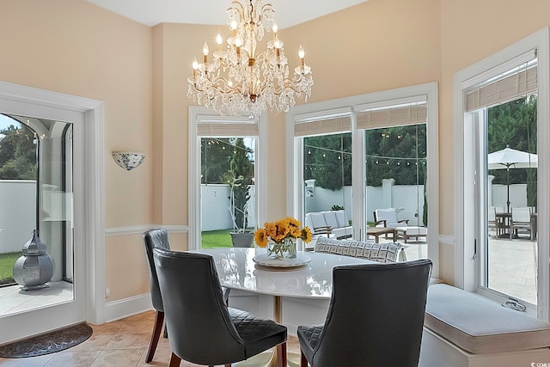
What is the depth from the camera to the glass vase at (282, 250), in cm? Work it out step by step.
Edges: (267, 248), (296, 248)
True size parallel to the image plane: about 19.6 cm
Apparent size = 296 - 267 = 29 px
Focal length: about 380 px
Depth = focal length * true size / apparent size = 380 * 19.6 / 29 = 256.8 cm
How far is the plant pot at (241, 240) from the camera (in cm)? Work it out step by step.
Edges: (231, 239), (253, 239)
True size parallel to the image plane: about 24.8 cm
Apparent size = 253 - 231 = 22 px
Depth = focal length * true size / apparent size = 380 * 24.8 / 22 = 428.4 cm
